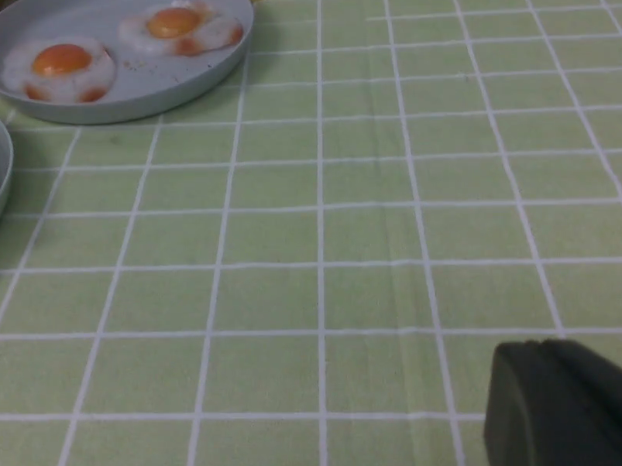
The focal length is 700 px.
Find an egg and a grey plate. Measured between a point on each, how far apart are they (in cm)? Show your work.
Egg: pixel (180, 28), depth ~ 49.8 cm
Grey plate: pixel (84, 5), depth ~ 54.4 cm
Offset in the image plane ~ 8.5 cm
Depth offset = 54.4 - 49.8 = 4.6 cm
Straight-line distance = sqrt(offset in the image plane**2 + depth offset**2) = sqrt(8.5**2 + 4.6**2) = 9.7 cm
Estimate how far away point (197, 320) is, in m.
0.311
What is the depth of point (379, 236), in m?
0.340
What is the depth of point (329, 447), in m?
0.260
